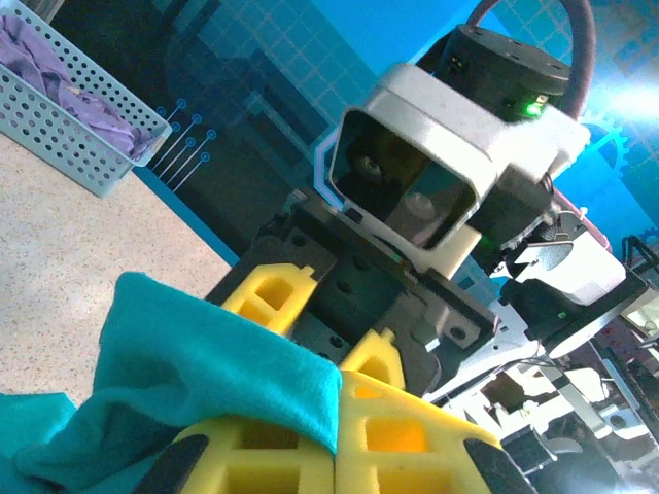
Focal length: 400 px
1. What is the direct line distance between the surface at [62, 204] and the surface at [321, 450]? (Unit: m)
About 0.571 metres.
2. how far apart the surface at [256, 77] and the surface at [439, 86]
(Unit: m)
About 0.642 metres.
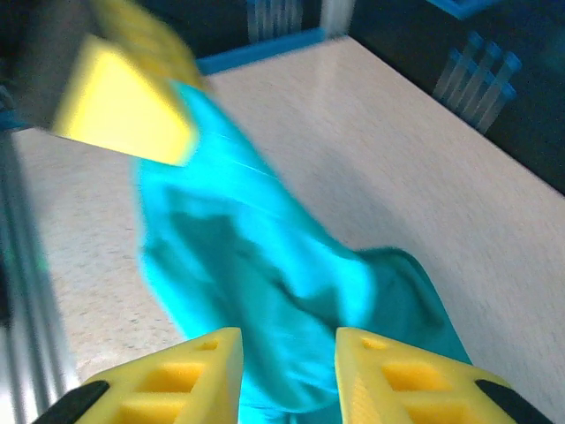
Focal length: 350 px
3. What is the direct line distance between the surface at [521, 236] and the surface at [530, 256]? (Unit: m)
About 0.033 metres.
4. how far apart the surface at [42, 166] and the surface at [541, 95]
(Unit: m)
About 0.761 metres.
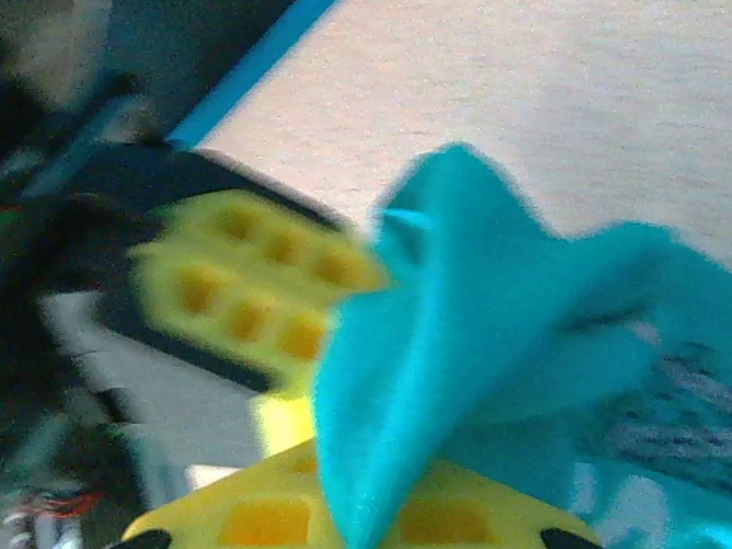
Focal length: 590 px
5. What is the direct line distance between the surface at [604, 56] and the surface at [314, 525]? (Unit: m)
About 0.412 metres.
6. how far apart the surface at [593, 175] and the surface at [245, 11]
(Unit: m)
About 0.449 metres.
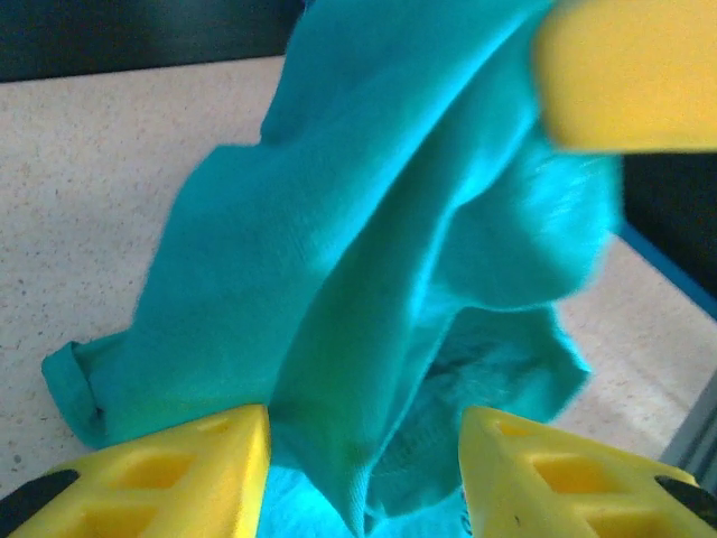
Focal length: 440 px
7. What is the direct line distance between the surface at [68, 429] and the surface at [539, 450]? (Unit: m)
About 0.329 metres.
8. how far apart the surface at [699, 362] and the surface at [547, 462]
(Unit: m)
About 0.585 metres.
